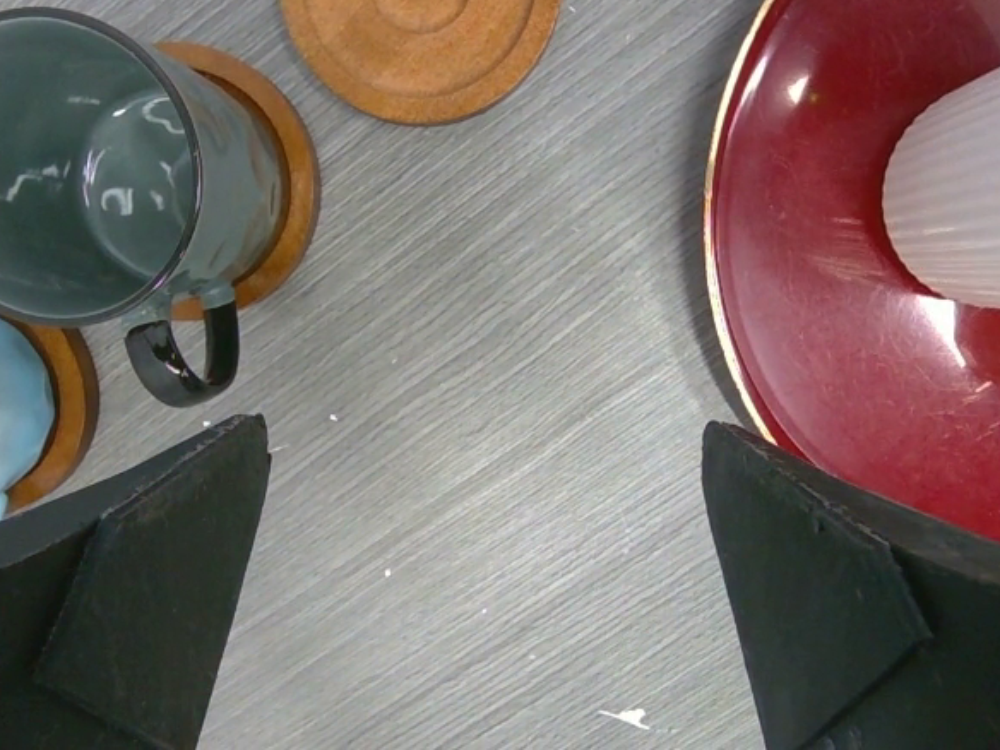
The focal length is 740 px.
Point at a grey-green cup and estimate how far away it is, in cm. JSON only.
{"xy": [93, 180], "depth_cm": 28.6}
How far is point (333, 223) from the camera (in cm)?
30.4
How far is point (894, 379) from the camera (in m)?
0.300
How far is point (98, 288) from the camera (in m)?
0.253
